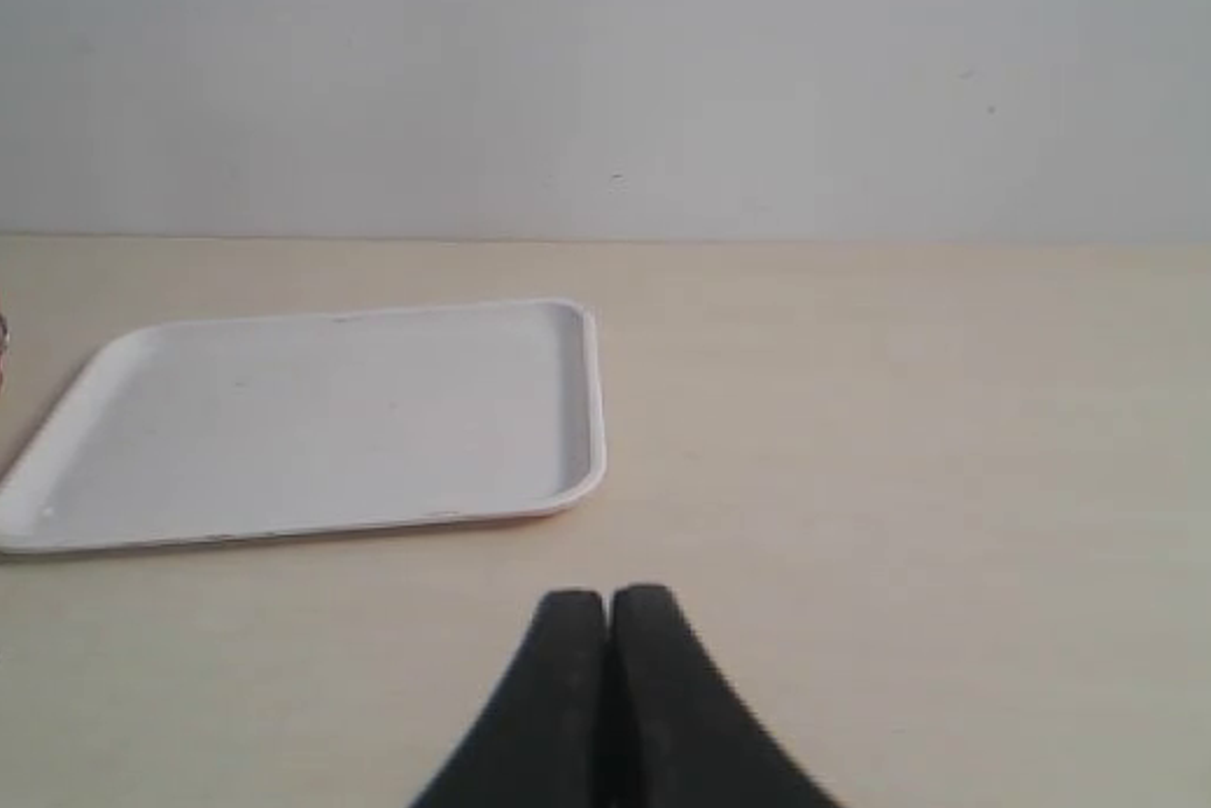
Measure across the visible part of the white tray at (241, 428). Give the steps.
Physical size ~ 26.4 cm
Opposite edges: (32, 443), (598, 403)
Size in pixels = sqrt((598 - 32)**2 + (443 - 403)**2) = 567 px
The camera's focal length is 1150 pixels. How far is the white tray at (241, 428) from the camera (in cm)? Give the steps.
Distance from the camera = focal length * physical size / size in pixels = 1150 * 26.4 / 567 = 53.5 cm
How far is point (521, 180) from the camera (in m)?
0.717
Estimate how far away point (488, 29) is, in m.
0.669
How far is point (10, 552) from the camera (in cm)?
47.5
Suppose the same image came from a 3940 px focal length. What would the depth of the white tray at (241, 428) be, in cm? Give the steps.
Distance from the camera = focal length * physical size / size in pixels = 3940 * 26.4 / 567 = 183.4 cm
